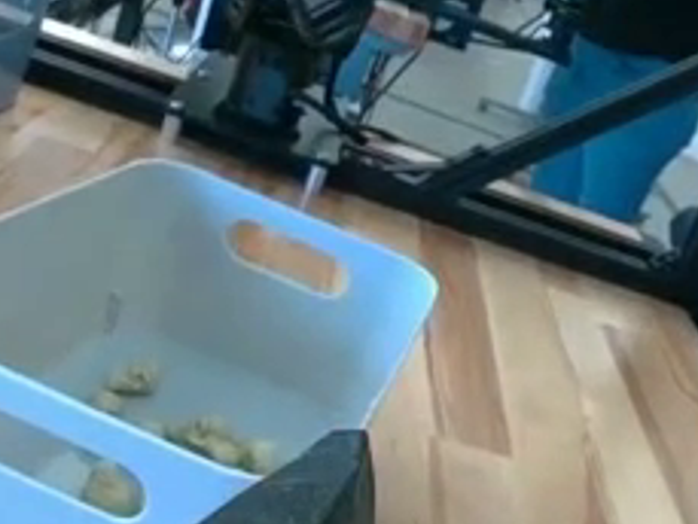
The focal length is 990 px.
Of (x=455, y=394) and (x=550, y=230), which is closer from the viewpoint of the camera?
(x=455, y=394)

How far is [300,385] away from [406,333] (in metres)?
0.062

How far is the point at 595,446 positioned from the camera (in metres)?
0.508

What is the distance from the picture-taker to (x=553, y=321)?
0.650 meters

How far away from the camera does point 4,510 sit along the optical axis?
0.277m

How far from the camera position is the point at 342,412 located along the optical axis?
1.368ft

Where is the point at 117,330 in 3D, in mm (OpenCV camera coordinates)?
(-97, 30, 435)

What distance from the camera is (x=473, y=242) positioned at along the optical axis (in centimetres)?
73.9

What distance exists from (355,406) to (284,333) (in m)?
0.043

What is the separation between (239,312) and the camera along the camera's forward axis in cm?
42.7

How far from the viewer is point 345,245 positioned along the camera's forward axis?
40.4 centimetres

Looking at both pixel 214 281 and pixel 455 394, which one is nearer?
pixel 214 281

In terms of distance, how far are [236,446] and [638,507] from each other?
0.202 metres

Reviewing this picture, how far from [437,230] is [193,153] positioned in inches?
7.22

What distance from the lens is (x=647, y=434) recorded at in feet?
1.767

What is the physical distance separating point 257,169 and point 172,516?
1.611 ft

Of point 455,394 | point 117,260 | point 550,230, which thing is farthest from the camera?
point 550,230

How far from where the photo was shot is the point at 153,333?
1.441ft

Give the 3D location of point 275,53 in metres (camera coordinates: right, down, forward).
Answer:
(-0.049, -0.147, 0.716)

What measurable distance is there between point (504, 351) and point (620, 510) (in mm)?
142

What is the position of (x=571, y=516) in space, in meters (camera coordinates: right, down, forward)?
(0.102, 0.116, 0.438)

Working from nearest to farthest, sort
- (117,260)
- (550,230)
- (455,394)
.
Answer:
(117,260)
(455,394)
(550,230)
